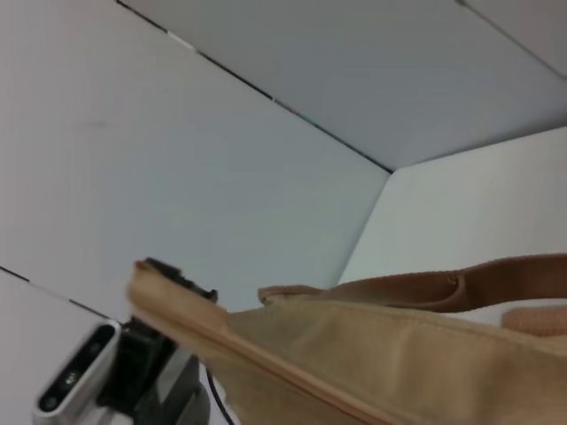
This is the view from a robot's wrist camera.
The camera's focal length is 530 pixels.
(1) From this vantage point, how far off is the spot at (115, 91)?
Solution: 76.6 centimetres
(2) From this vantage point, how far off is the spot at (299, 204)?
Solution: 84.6 centimetres
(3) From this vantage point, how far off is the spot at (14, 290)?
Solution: 72.8 centimetres
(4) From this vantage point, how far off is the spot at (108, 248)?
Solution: 76.2 centimetres
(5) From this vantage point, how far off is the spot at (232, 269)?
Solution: 81.4 centimetres
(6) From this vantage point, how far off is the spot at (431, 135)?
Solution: 71.2 centimetres
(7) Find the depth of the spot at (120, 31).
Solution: 76.8 centimetres
